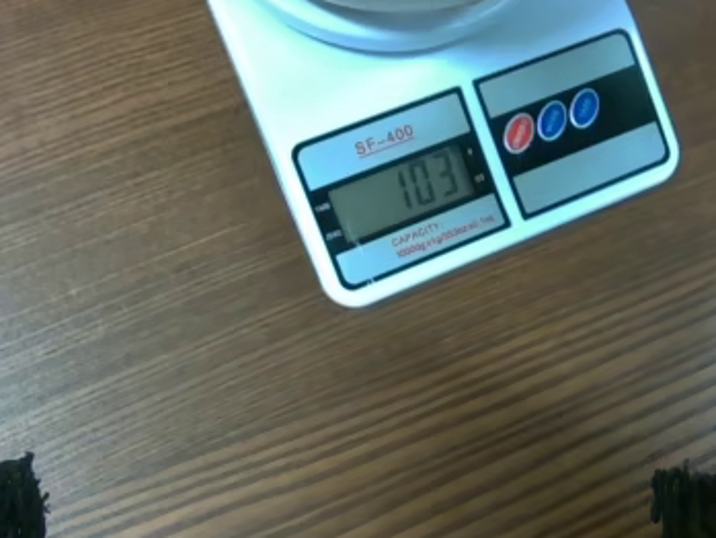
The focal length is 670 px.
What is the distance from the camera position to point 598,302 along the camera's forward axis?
266 millimetres

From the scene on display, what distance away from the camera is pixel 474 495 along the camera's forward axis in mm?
252

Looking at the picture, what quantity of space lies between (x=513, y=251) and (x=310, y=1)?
4.76 inches

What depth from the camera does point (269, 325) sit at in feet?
0.82

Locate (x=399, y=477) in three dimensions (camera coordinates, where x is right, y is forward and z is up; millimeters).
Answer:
(15, 249, -78)

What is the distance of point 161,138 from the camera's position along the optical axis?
0.25 metres

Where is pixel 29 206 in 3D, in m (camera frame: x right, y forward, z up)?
(-0.120, 0.244, 0.023)

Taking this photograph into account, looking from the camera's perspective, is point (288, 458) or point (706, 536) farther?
point (288, 458)

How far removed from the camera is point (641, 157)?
0.26m

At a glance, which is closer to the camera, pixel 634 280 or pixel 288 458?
pixel 288 458

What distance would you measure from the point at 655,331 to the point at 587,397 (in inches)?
1.57

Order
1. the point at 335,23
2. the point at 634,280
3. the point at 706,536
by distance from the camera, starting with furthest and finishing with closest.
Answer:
the point at 634,280
the point at 335,23
the point at 706,536

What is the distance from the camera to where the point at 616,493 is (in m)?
0.26

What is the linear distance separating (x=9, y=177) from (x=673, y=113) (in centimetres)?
26.6

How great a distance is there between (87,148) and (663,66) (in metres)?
0.24

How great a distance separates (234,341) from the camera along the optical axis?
0.25 m

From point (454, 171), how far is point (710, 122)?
124mm

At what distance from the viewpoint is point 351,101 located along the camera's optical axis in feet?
0.79

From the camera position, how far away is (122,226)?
0.25m

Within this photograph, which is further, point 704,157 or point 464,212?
point 704,157

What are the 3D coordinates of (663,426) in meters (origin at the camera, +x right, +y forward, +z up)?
(0.122, 0.264, -0.063)

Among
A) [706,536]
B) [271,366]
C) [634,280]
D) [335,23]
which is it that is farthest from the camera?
[634,280]

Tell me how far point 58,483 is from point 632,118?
0.25 meters
